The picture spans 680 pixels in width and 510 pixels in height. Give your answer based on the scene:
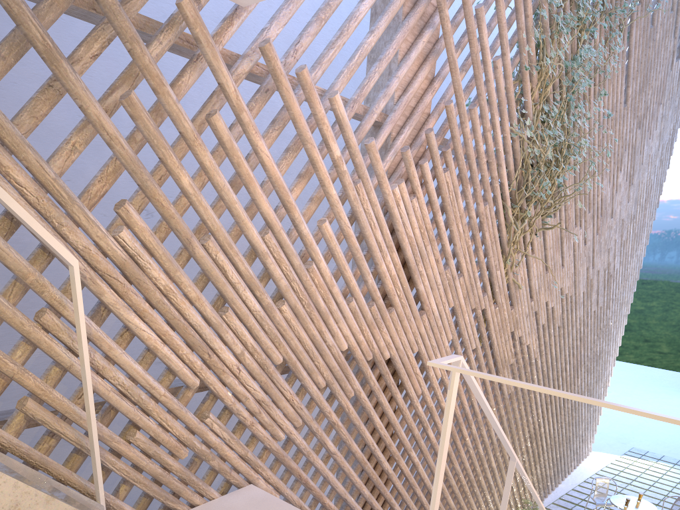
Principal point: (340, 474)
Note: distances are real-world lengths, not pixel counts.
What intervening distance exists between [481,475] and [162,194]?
2.63m

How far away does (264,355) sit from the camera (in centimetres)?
155

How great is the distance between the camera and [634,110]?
149 inches

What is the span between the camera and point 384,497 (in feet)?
8.07

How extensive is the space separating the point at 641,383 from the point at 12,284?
11.3m

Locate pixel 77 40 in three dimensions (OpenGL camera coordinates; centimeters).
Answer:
(-112, 186, -234)

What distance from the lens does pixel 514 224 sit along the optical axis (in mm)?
2688

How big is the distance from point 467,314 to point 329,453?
1.07 metres

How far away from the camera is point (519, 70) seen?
2422 mm

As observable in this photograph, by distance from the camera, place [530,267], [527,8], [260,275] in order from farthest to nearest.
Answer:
[530,267] → [527,8] → [260,275]

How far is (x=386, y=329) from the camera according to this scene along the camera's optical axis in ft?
6.68

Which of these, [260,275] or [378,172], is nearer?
[260,275]

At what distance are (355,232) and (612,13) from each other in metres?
2.19

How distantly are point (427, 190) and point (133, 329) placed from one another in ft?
4.37

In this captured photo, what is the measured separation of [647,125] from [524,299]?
7.65 feet

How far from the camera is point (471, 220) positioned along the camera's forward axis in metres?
2.34

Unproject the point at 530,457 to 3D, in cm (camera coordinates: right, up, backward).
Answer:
(148, 14, -424)

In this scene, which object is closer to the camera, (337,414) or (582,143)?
(337,414)

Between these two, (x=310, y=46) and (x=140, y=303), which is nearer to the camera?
(x=140, y=303)

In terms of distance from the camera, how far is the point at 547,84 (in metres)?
2.53

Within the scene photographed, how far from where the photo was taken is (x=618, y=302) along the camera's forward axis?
519 centimetres

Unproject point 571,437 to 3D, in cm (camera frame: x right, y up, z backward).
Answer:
(222, 36, -524)

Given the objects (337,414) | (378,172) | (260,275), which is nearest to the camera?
(260,275)
